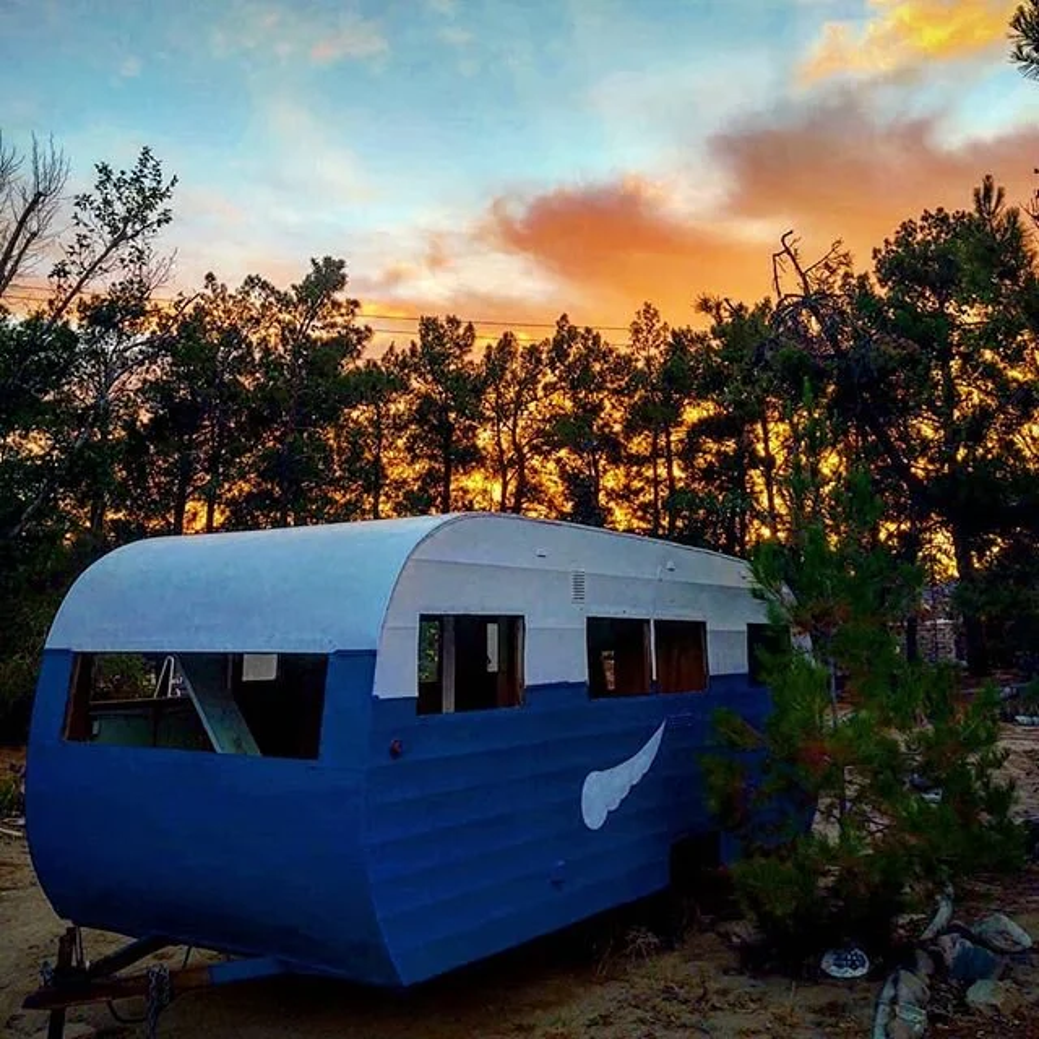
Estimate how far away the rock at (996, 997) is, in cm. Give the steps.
Edges: (965, 997), (1021, 997)
Real size ≈ 33.6 cm
Size in the image = 1021 − 965 = 56 px
Focal length ≈ 920 px
Distance from the camera = focal length × real size ÷ size in the image = 920 × 33.6 ÷ 56 = 552.0 cm
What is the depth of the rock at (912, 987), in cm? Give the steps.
Edges: (913, 971), (913, 1005)
Real size ≈ 19.9 cm
Size in the image = 1005 − 971 = 34 px
Distance from the camera = focal length × real size ÷ size in the image = 920 × 19.9 ÷ 34 = 538.5 cm
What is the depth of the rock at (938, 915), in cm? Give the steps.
Edges: (951, 885), (927, 942)
Real size ≈ 43.4 cm
Size in the image = √((951 − 927)² + (942 − 885)²) = 62 px
Distance from the camera = focal length × real size ÷ size in the image = 920 × 43.4 ÷ 62 = 644.0 cm
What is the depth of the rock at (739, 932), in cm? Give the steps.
Edges: (717, 927), (761, 939)
Real size ≈ 34.3 cm
Size in the image = √((761 − 717)² + (939 − 927)²) = 46 px
Distance from the camera = focal length × real size ÷ size in the image = 920 × 34.3 ÷ 46 = 686.0 cm
